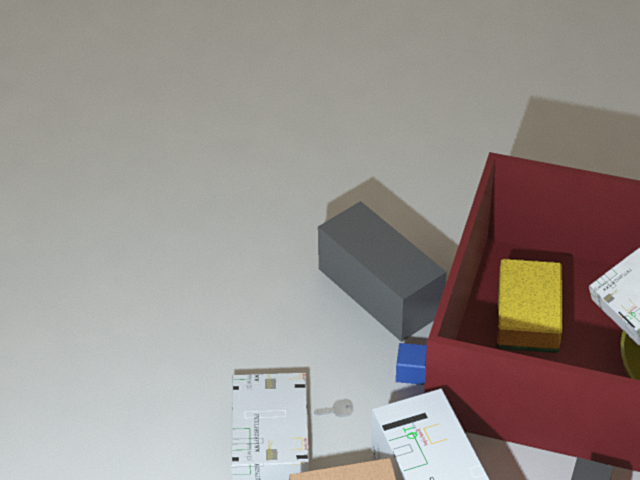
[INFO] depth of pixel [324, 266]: 1.57 m
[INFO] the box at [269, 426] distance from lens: 1.41 m
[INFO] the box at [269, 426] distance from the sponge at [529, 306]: 0.29 m
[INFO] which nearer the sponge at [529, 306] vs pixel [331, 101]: the sponge at [529, 306]
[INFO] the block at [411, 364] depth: 1.46 m
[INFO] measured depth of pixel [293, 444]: 1.40 m
